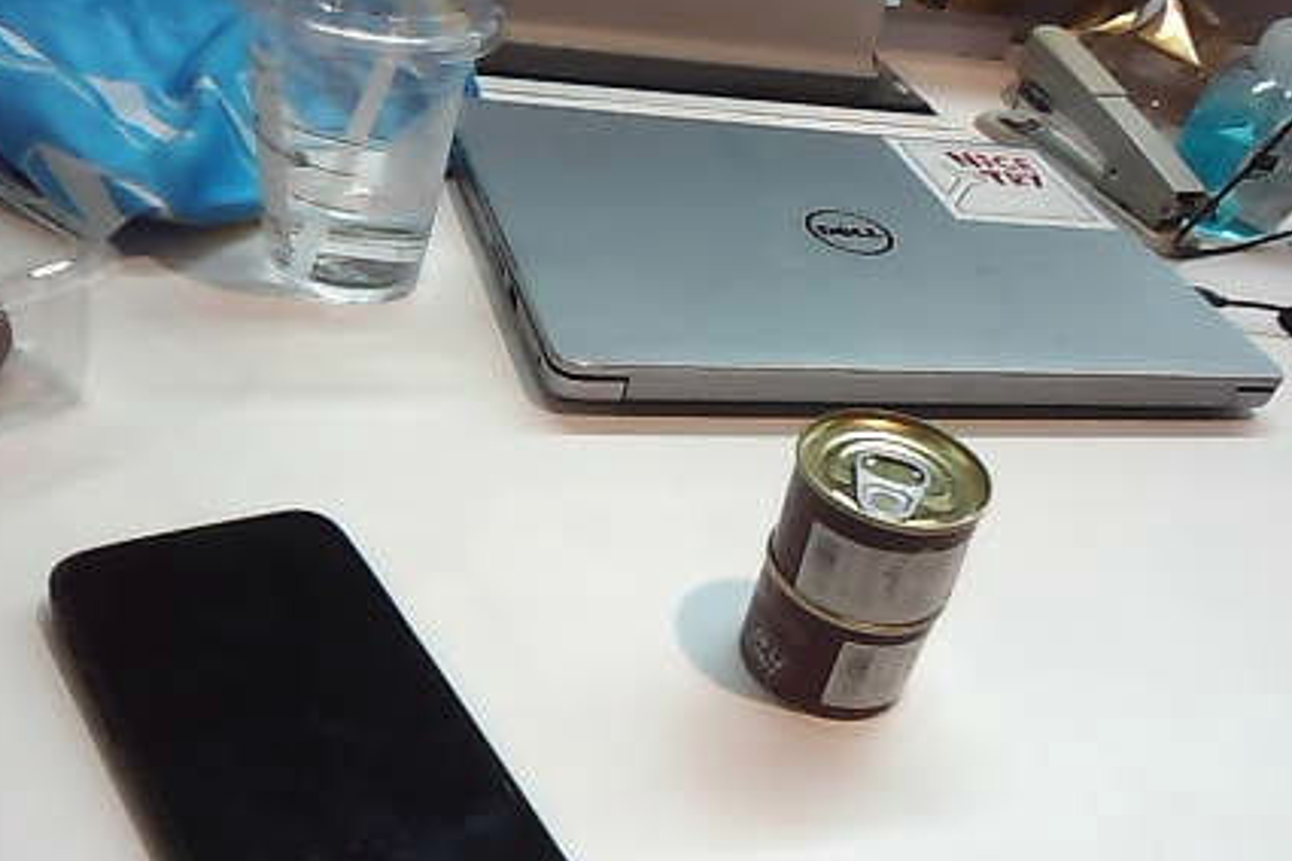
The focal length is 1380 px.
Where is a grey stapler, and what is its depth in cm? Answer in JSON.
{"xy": [1098, 141], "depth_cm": 74.6}
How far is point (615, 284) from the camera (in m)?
0.530
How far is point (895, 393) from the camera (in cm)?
53.2
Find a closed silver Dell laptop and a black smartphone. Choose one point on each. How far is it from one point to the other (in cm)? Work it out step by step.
Closed silver Dell laptop: pixel (855, 263), depth: about 58.8 cm
Black smartphone: pixel (308, 774), depth: about 33.5 cm
Gap across the image: about 25.4 cm
Depth gap = 58.8 - 33.5 = 25.3 cm
Straight-line distance = sqrt(gap across the image^2 + depth gap^2) = sqrt(25.4^2 + 25.3^2) = 35.9 cm
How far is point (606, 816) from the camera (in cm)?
35.7
